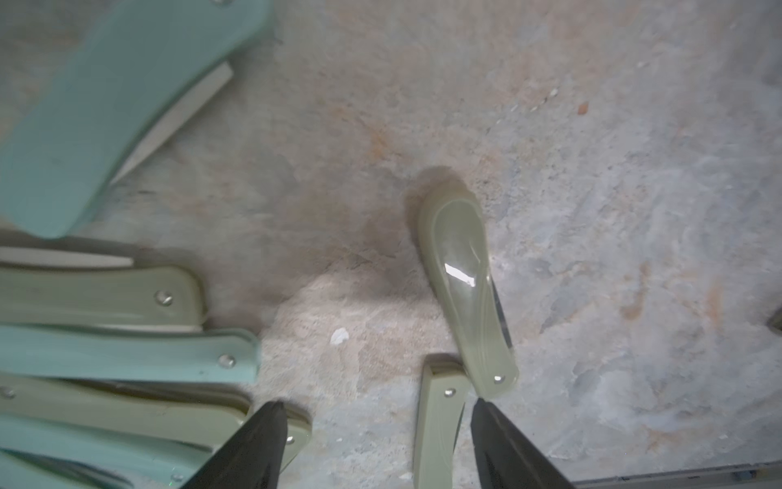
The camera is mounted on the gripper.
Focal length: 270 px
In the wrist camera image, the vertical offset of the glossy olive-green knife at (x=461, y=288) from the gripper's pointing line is 3.0 cm up.
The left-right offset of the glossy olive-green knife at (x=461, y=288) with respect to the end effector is 3.1 cm right.
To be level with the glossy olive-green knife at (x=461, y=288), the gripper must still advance 2.7 cm.
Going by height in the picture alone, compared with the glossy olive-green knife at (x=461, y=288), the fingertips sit lower.
